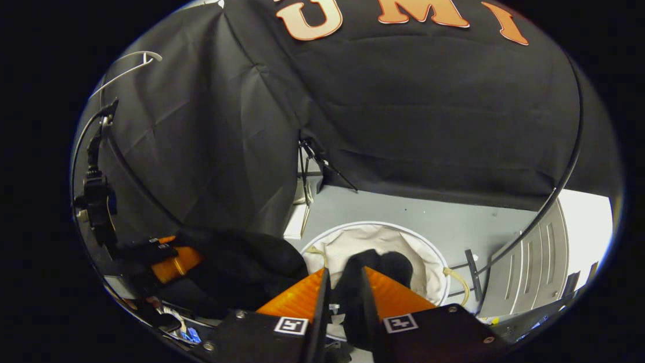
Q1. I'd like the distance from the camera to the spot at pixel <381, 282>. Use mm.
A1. 114 millimetres

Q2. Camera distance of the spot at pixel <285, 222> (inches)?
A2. 46.6 inches

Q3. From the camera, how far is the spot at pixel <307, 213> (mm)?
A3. 1156 millimetres

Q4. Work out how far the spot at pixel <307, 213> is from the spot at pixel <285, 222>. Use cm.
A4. 17.3 centimetres

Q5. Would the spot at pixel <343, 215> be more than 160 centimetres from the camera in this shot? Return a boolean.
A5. false

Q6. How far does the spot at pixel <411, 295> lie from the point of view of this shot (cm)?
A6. 8.7 centimetres

